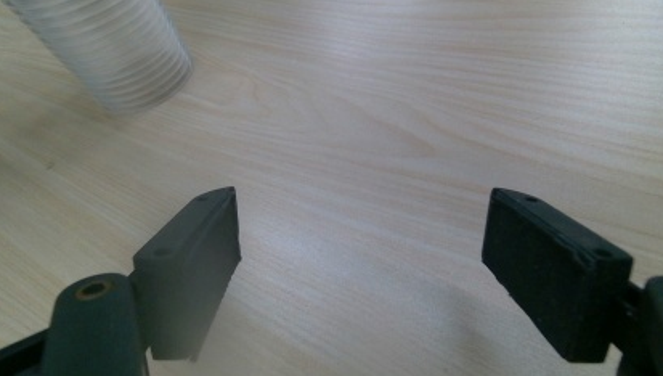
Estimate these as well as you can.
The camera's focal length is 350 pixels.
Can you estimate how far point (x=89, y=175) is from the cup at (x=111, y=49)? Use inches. Roughly 2.9in in a straight line.
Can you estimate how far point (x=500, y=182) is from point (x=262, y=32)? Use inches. Roughly 7.6in in a straight line.
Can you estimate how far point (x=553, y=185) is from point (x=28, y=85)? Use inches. Roughly 14.1in in a straight line.
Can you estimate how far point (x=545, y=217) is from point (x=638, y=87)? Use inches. Roughly 5.7in in a straight line.
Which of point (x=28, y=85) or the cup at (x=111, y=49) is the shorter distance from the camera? I'd say the cup at (x=111, y=49).
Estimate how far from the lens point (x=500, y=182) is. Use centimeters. The camera is 15.3cm from point (x=500, y=182).
